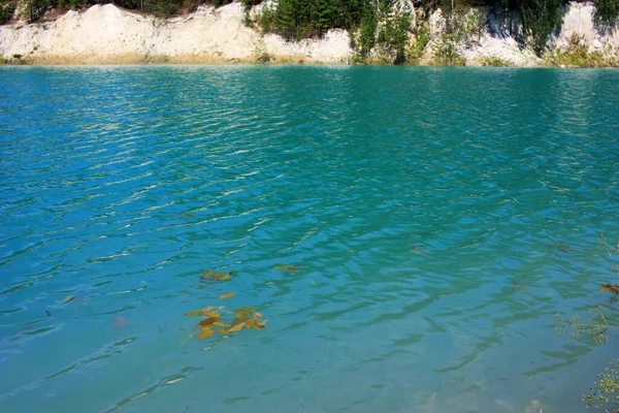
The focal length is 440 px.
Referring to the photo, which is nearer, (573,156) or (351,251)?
(351,251)

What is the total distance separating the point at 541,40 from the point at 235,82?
57.2 m

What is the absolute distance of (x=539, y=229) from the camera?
12281 millimetres

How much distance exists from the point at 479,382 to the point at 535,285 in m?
3.66

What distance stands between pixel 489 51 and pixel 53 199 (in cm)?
7734

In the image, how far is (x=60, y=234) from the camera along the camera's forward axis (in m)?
12.1

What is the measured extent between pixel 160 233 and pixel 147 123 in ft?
55.5

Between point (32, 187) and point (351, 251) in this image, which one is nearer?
point (351, 251)

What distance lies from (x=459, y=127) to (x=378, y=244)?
664 inches

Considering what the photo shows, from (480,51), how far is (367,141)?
64048 millimetres

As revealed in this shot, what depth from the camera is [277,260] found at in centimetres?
1070

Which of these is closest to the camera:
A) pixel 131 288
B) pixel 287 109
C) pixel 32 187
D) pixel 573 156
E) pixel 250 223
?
pixel 131 288

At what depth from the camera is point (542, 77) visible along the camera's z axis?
54594mm

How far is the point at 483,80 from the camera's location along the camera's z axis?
5144 centimetres

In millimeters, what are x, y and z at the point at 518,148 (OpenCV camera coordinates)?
(10150, -2832, 21359)

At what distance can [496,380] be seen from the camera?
6.93 meters

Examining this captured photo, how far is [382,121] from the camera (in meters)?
27.7

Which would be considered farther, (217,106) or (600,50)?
(600,50)

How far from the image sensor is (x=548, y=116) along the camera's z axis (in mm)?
29484

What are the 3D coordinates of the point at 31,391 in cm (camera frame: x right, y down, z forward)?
(-424, 282, 670)

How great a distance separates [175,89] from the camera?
42906 millimetres

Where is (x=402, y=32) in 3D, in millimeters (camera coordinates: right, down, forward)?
(16446, -30621, 77438)

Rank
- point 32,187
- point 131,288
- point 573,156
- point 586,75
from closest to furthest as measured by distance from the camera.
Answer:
point 131,288
point 32,187
point 573,156
point 586,75
